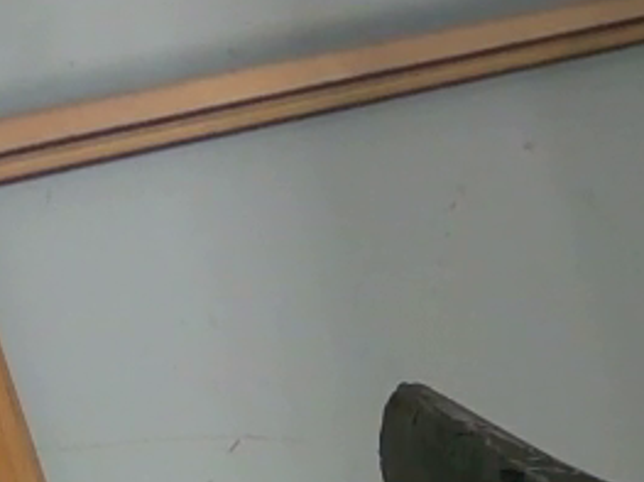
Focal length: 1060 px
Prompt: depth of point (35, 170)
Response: 41.7 cm

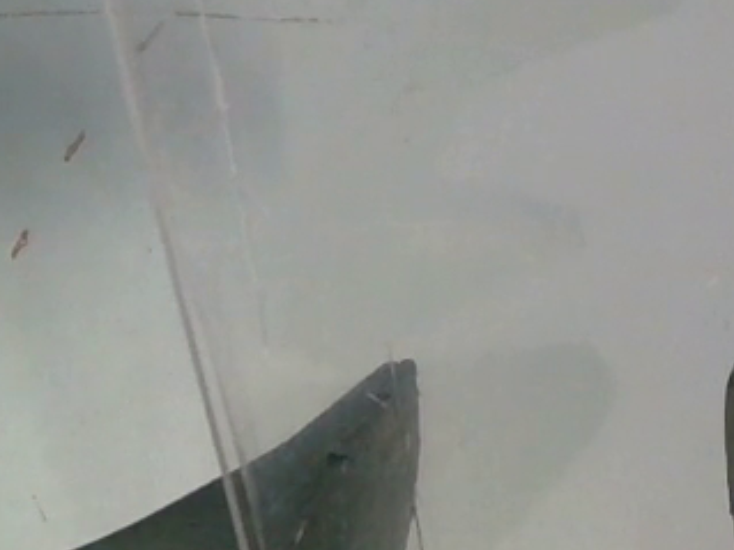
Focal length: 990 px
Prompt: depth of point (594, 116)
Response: 20.8 cm

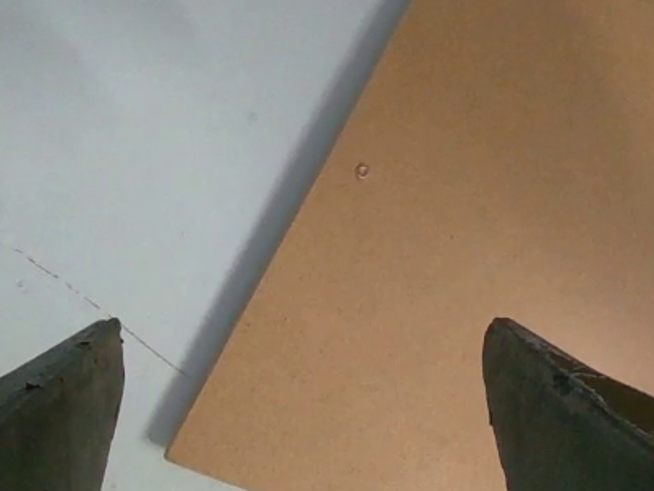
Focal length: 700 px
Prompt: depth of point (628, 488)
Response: 8.3 cm

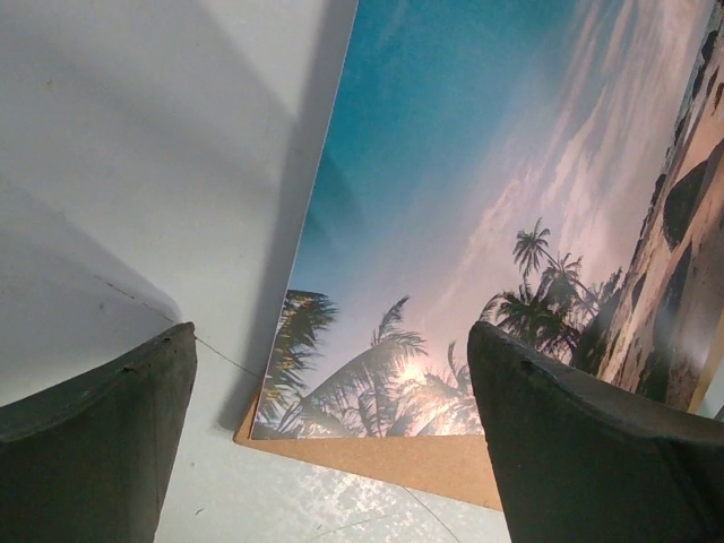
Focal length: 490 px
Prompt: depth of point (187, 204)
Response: 14.1 cm

